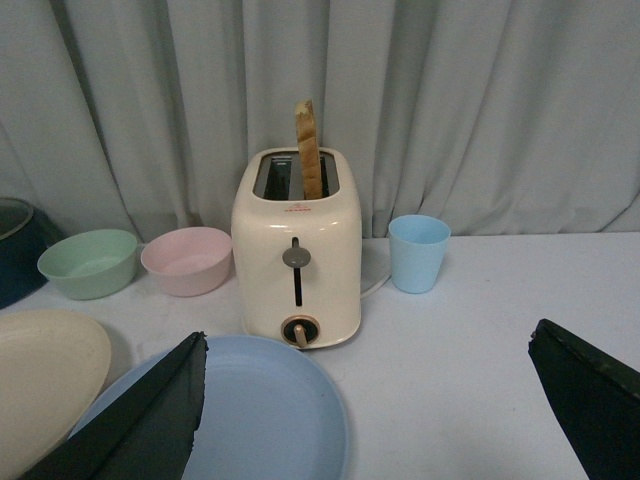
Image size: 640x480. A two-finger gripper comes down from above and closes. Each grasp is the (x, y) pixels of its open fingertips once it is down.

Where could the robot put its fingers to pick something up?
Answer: [[381, 240], [452, 251]]

